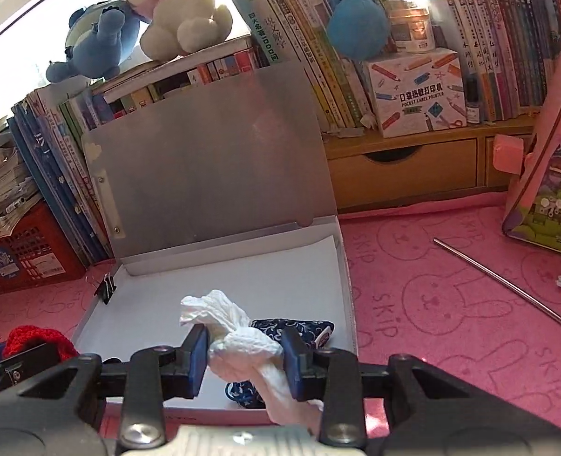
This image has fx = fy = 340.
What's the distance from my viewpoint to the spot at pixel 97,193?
0.432 m

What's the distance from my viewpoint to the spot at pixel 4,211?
0.398 m

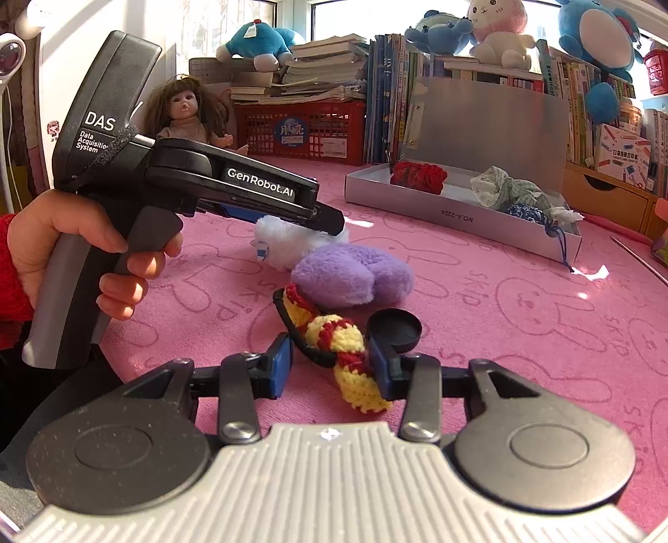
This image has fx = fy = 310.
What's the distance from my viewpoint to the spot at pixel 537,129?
0.421 m

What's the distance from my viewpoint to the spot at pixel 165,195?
0.135 m

